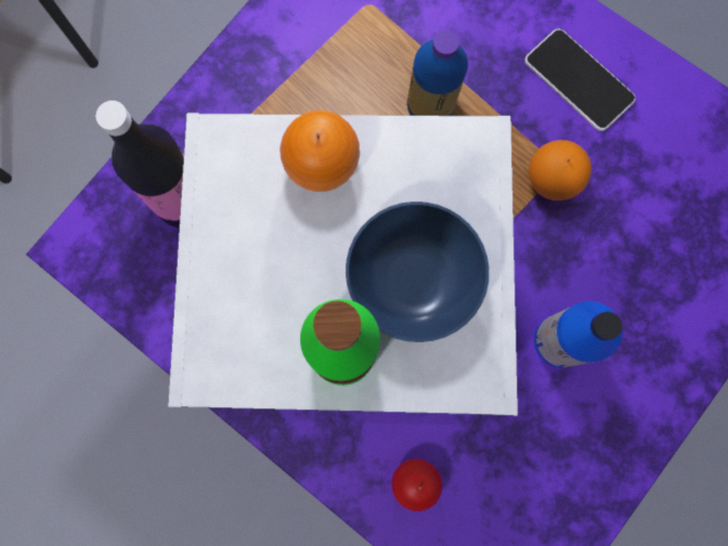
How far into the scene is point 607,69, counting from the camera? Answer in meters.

1.03

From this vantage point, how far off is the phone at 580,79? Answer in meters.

1.03

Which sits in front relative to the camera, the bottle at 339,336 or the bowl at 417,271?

bottle

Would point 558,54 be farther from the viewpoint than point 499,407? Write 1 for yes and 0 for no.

1

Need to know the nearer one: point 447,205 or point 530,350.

point 447,205

